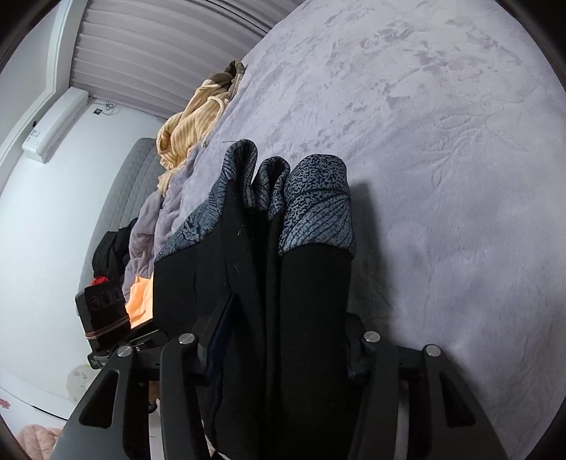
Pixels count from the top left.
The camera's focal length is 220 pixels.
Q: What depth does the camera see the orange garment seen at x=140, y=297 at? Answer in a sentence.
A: Measured from the camera, the orange garment seen at x=140, y=297 is 79.5cm away.
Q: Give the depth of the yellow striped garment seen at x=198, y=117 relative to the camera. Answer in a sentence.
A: By my estimate, the yellow striped garment seen at x=198, y=117 is 77.4cm from the camera.
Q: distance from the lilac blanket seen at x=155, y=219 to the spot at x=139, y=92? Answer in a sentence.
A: The distance from the lilac blanket seen at x=155, y=219 to the spot at x=139, y=92 is 178.3cm.
